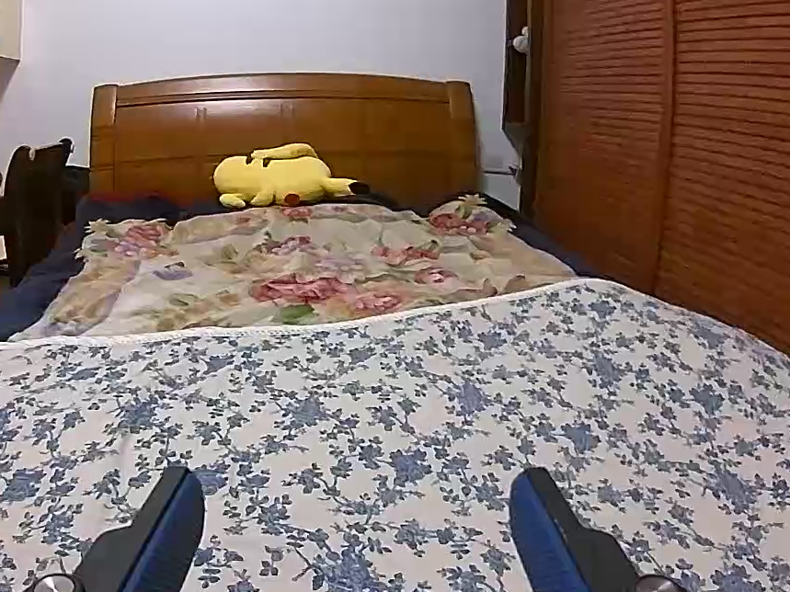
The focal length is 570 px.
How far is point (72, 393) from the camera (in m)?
0.735
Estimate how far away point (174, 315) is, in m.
1.032
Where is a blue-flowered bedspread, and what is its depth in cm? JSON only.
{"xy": [371, 420], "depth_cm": 70.1}
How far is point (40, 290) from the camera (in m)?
1.125
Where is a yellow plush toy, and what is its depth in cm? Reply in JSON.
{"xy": [279, 173], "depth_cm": 178.0}
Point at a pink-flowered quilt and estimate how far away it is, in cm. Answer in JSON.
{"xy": [297, 272], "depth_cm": 131.4}
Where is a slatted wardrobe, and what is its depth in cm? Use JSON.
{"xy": [738, 68], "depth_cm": 84.9}
